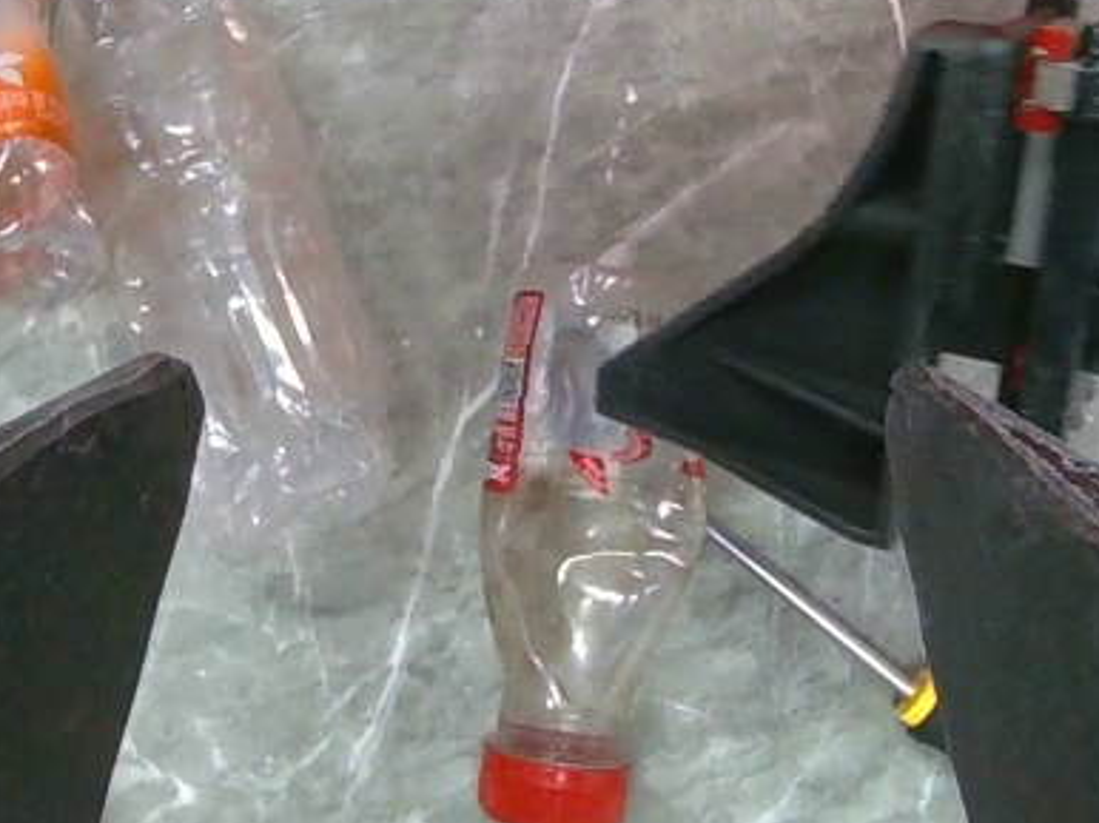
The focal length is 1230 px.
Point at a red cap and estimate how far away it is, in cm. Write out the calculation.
Pixel: (545, 798)
Endpoints: (480, 783), (623, 806)
Apparent size = sqrt((623 - 480)^2 + (806 - 783)^2) = 145 px
Real size ≈ 3.8 cm
Distance from the camera = focal length * real size / apparent size = 1230 * 3.8 / 145 = 32.2 cm
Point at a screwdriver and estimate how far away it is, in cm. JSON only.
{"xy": [864, 656], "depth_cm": 36.5}
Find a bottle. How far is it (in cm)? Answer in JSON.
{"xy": [234, 289], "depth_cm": 36.2}
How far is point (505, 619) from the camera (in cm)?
32.9
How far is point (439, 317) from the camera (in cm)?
38.3
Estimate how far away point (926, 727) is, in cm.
35.5
